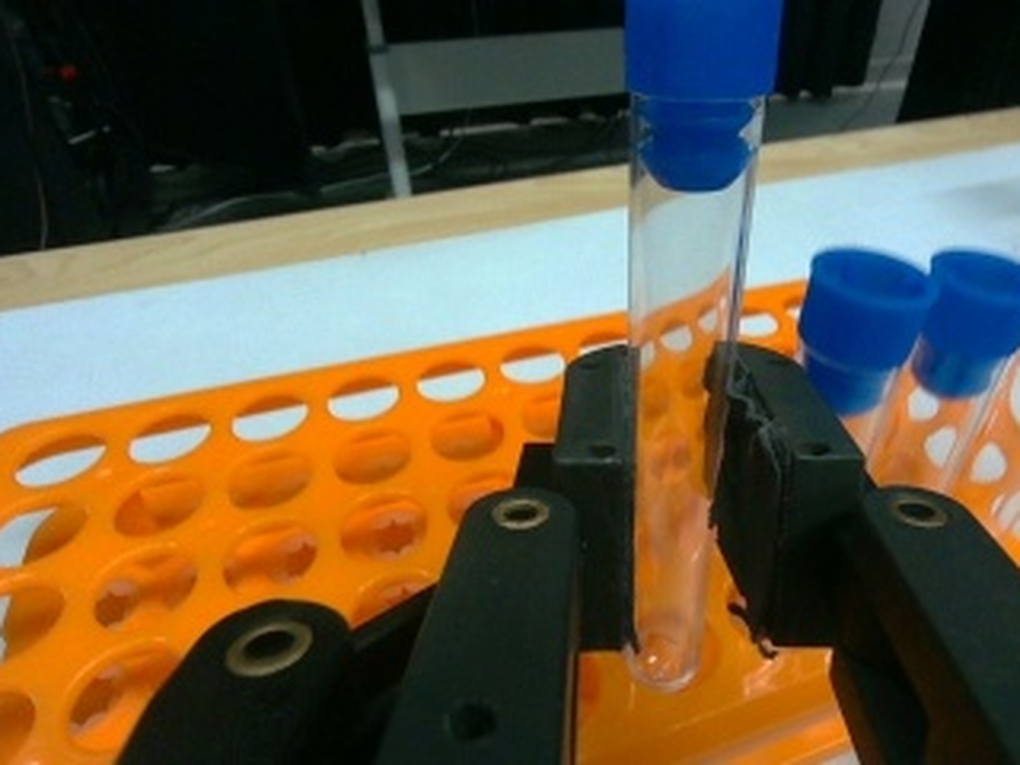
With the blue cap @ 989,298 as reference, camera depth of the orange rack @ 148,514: farther.
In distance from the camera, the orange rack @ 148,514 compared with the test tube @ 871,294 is farther.
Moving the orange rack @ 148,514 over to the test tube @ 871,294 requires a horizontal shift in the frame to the right.
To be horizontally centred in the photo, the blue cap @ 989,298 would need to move left.
